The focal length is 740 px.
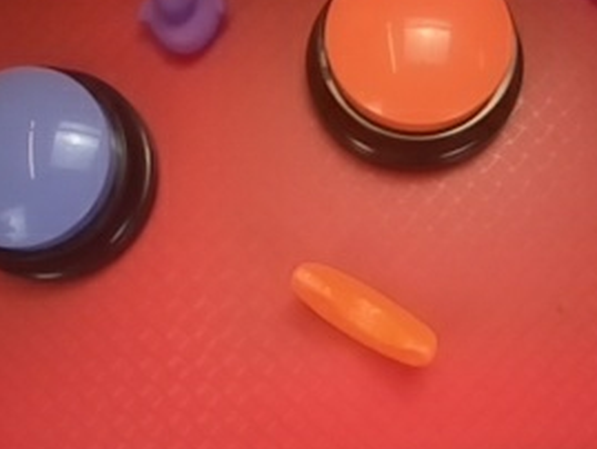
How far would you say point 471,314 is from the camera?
28.4 centimetres

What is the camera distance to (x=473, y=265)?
28.8 centimetres

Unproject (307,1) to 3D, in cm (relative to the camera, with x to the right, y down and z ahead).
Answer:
(0.4, -9.2, 31.6)

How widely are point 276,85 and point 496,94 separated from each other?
0.293 ft

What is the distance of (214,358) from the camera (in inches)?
11.38

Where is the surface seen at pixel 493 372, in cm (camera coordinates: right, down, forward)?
(7.6, 5.7, 27.8)

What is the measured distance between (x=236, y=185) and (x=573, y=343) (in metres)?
0.15

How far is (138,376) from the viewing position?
0.952ft

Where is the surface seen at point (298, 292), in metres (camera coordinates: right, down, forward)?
(0.000, 0.025, 0.274)

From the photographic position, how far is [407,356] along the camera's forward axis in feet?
0.86

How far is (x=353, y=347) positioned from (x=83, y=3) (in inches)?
7.13

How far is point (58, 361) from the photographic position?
0.29m

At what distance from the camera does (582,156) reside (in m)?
0.29

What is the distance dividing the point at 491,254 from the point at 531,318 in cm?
3.0

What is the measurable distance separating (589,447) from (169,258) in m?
0.18

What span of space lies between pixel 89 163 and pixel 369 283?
0.370 ft

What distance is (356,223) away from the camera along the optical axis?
0.970 ft

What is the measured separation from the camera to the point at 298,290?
27.2cm
